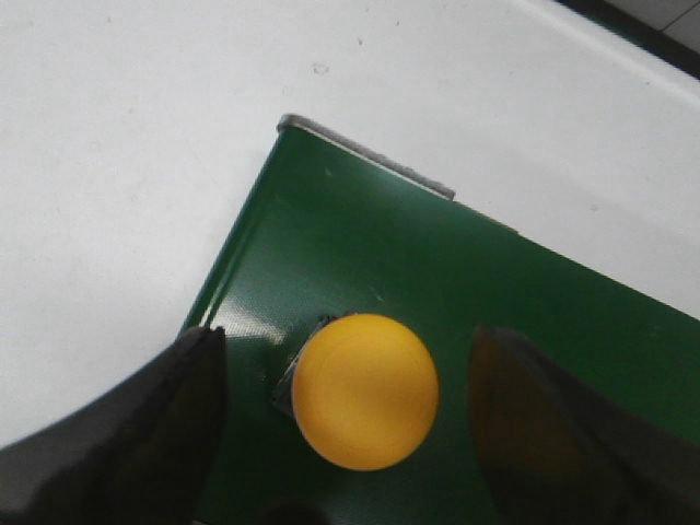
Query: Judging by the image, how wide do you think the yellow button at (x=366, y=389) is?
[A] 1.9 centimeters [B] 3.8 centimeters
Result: B
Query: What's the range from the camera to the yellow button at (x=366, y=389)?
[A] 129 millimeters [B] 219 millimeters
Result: A
